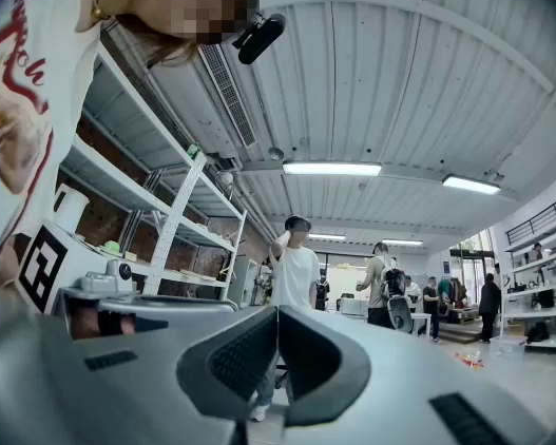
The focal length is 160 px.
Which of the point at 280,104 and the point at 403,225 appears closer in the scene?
the point at 280,104

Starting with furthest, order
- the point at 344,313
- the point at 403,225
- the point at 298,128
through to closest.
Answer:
1. the point at 403,225
2. the point at 344,313
3. the point at 298,128

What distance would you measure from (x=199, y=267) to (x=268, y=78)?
8.452 feet

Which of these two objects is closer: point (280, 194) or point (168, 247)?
point (168, 247)

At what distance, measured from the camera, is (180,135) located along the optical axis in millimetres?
1669

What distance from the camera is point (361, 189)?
2.641 meters

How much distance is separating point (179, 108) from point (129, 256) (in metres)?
1.598

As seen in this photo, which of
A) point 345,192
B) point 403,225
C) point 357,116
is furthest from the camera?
point 403,225

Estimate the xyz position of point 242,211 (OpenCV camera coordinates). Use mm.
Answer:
(-787, -246, 3443)

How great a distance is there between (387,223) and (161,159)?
4.545 m

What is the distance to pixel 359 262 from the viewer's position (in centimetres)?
521.5

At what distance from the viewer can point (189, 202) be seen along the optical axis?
1.887 m

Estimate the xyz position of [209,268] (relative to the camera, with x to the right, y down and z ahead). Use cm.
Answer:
(-112.3, 75.1, 242.7)

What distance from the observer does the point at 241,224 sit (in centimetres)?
205.5

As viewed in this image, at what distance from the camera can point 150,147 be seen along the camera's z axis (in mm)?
1039

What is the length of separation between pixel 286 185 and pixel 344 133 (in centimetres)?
144.0

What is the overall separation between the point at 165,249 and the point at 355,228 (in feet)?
12.747

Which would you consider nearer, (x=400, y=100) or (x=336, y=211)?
(x=400, y=100)

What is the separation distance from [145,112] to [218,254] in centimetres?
232.0

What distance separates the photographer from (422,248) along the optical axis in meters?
4.491

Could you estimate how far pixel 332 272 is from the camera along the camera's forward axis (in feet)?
16.915

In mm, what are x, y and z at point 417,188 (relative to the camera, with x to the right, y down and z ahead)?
(2477, -623, 2297)

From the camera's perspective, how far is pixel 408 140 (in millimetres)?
1582
